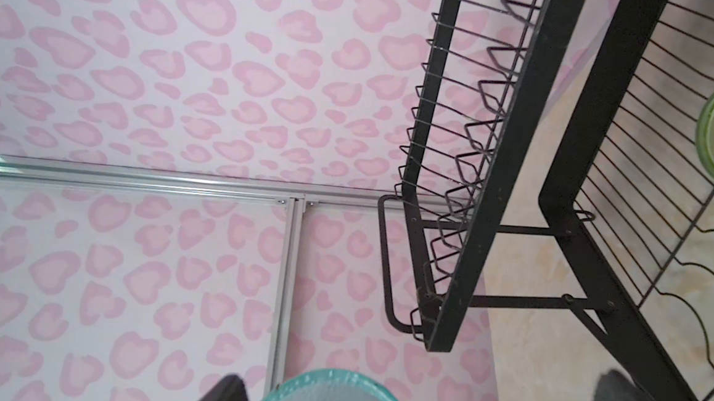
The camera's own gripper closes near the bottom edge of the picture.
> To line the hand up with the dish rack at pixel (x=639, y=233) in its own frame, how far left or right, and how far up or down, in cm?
23.4 right and 17.0 down
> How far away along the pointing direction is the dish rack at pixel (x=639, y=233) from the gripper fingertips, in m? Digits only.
0.299
